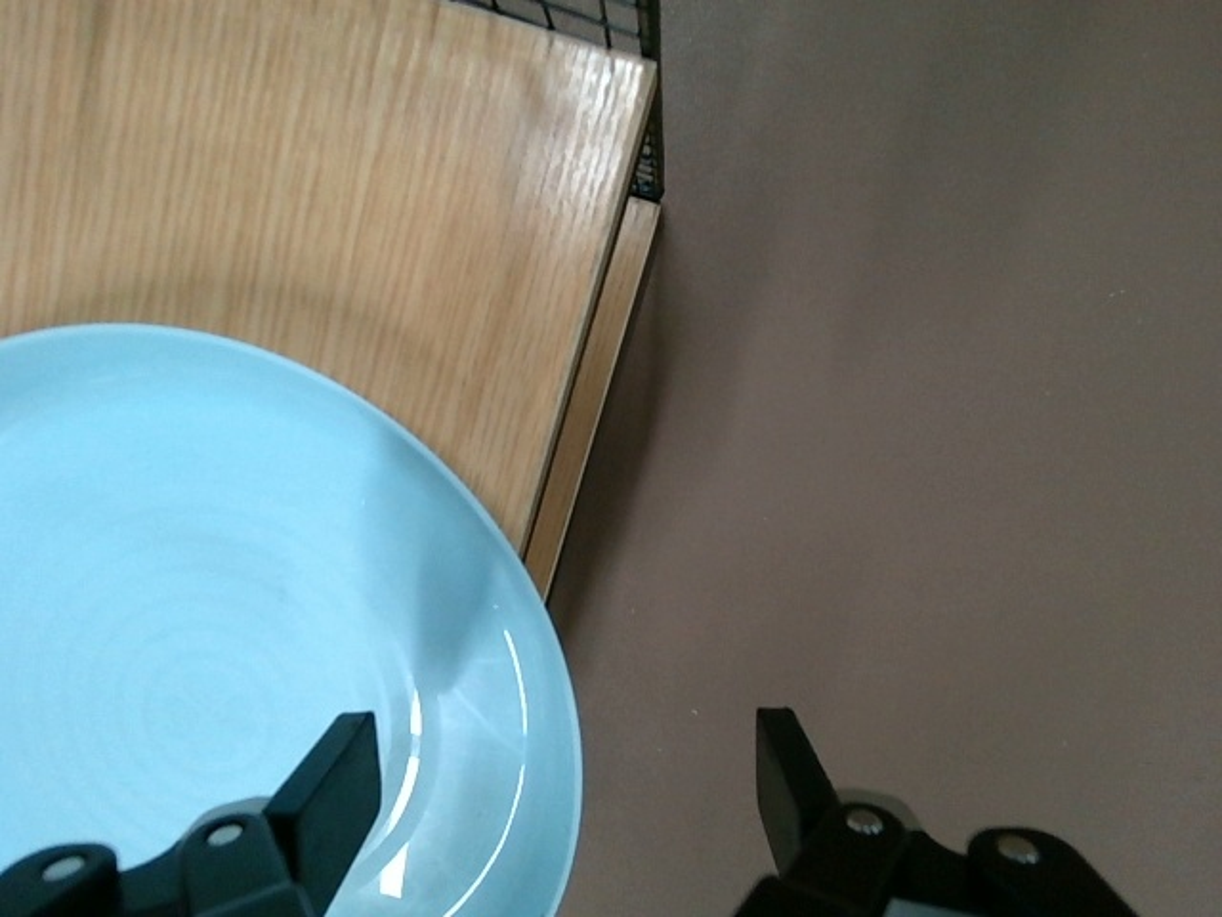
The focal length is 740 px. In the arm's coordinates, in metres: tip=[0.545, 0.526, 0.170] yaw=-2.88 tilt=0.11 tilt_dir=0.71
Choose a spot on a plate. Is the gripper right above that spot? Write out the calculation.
Plate: at (243, 562)
Spot straight below the gripper: (567, 730)
Offset right in the image ≈ -0.071 m
Offset up in the image ≈ 0.037 m
Image right, in the arm's axes = (cos(yaw), sin(yaw)) = (cos(-2.88), sin(-2.88)) = (-0.966, -0.259)
Image up, in the arm's axes = (-sin(yaw), cos(yaw)) = (0.259, -0.966)
Move = offset right × image right + offset up × image up = -0.071 × (-0.966, -0.259) + 0.037 × (0.259, -0.966) = (0.078, -0.017) m
New position = tip + move = (0.545, 0.526) + (0.078, -0.017) = (0.623, 0.509) m
Length of the move = √(0.078² + (-0.017)²) = 0.080 m
Lined up (within 0.02 m)? 0.080 ≥ 0.02, so no
